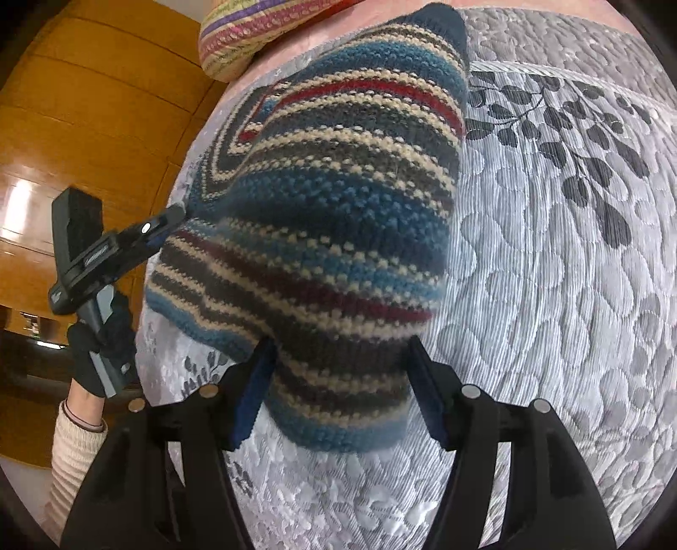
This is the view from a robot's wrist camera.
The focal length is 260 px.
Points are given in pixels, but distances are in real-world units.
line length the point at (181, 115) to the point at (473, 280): 191.3 centimetres
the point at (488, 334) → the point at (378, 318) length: 9.2 centimetres
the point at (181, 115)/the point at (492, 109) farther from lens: The point at (181, 115)
